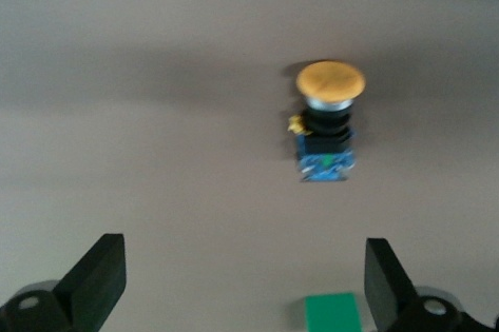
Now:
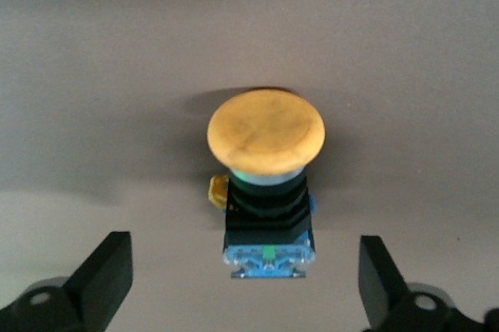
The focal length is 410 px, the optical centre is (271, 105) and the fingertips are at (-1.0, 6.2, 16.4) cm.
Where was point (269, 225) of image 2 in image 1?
[328, 141]
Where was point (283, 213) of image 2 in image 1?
[337, 132]
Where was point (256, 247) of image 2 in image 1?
[320, 156]
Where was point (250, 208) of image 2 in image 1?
[318, 128]
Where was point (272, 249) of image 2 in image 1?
[329, 158]
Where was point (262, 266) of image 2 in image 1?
[321, 171]
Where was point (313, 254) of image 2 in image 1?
[354, 162]
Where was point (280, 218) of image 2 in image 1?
[335, 136]
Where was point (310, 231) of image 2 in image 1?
[352, 147]
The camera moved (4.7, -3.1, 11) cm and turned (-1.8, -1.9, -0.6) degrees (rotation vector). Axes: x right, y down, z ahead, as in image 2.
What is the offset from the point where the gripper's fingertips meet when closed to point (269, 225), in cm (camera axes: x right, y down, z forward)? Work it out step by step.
Match in image 1: (328, 141)
Lens distortion: small
Corrected for the turn = (328, 141) rotated by (1.8, 1.9, 0.6) degrees = (341, 129)
Disparity in y = 129 - 225 = -96 px
Pixels from centre = 129 - 105 = 24 px
Depth = (focal length * move down - pixels from centre * move ahead) / disparity = (410 * (-3.1) - 24 * 11) / (-96) = (-1271 - 264) / (-96) = -1535 / (-96) = 16.0 cm
Right of the camera = (x - centre x) * depth / focal length = (269 - 271) * 16.0 / 410 = -0.1 cm
Down from the camera = (y - centre y) * depth / focal length = (225 - 105) * 16.0 / 410 = 4.7 cm
From the fingertips = (right, down, depth) - fingertips = (-0.1, 4.7, 16.0) - (-1.0, 6.2, 16.4) = (0.9, -1.5, -0.4) cm
Between the fingers? maybe
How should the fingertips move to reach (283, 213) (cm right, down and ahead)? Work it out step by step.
Match in image 1: (337, 132)
Lens distortion: small
Corrected for the turn = (337, 132) rotated by (1.8, 1.9, 0.6) degrees = (351, 120)
Disparity in y = 120 - 213 = -93 px
Pixels from centre = 120 - 105 = 15 px
Depth = (focal length * move down - pixels from centre * move ahead) / disparity = (410 * (-3.1) - 15 * 11) / (-93) = (-1271 - 165) / (-93) = -1436 / (-93) = 15.4 cm
Right of the camera = (x - centre x) * depth / focal length = (283 - 271) * 15.4 / 410 = 0.5 cm
Down from the camera = (y - centre y) * depth / focal length = (213 - 105) * 15.4 / 410 = 4.1 cm
From the fingertips = (right, down, depth) - fingertips = (0.5, 4.1, 15.4) - (-1.0, 6.2, 16.4) = (1.5, -2.1, -1.0) cm
Between the fingers? no
